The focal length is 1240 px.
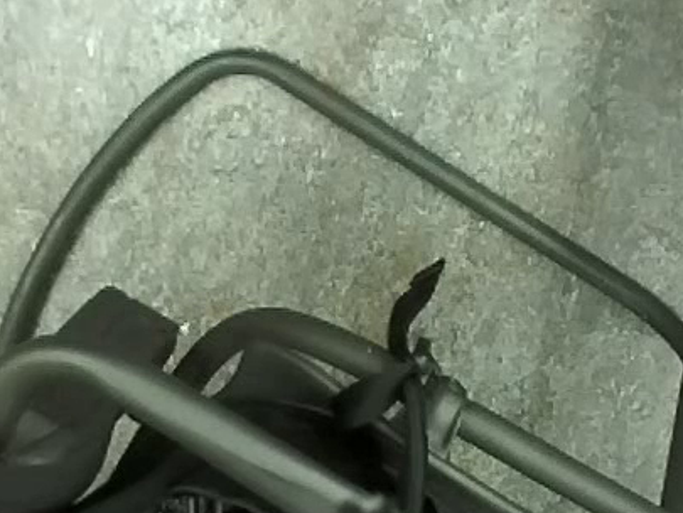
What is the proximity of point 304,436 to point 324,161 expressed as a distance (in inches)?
22.16

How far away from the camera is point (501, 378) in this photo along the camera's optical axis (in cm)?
132.9

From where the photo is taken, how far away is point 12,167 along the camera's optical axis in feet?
4.47

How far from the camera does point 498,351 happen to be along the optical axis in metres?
1.32

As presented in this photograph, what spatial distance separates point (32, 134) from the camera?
1349 millimetres

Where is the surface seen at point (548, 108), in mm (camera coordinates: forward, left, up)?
(1252, -210, 148)

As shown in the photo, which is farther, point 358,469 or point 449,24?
point 449,24

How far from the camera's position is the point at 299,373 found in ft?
2.67

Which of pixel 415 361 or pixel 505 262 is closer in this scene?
pixel 415 361

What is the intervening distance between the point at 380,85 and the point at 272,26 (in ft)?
0.40

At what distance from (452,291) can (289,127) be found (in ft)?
0.78

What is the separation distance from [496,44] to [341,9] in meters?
0.16

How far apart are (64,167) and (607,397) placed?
62.4 centimetres

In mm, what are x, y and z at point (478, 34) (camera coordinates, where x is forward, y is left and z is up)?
(1246, -137, 218)

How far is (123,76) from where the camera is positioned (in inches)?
51.80

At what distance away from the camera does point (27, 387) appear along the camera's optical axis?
25.06 inches

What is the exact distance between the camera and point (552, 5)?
1226mm

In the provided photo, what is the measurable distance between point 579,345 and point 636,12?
345 mm

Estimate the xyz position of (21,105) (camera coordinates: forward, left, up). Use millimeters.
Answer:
(1343, 325, 151)

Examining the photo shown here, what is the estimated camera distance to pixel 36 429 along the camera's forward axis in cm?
66.3
